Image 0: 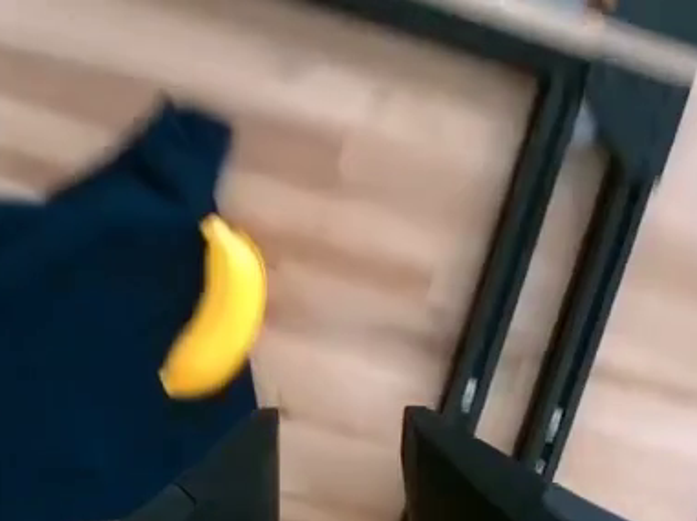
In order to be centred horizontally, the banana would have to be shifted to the right.
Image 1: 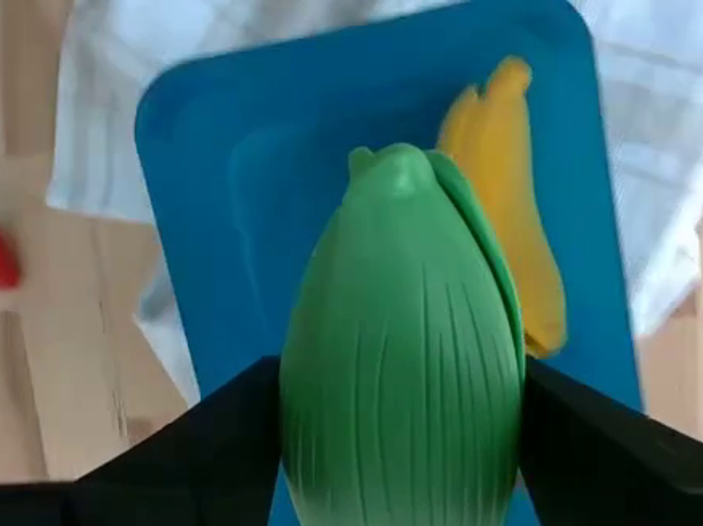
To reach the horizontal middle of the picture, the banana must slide left.
